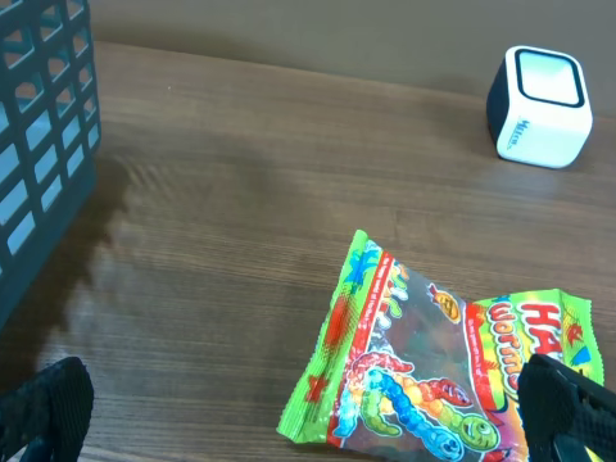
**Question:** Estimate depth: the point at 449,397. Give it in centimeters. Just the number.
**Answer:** 20.8

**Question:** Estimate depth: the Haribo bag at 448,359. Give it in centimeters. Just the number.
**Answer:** 23.8

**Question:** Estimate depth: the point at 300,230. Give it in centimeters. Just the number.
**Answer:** 34.3

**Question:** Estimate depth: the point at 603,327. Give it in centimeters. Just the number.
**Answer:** 30.4

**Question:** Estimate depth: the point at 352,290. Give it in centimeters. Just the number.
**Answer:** 26.1

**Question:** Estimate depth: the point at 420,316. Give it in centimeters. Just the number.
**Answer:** 25.8

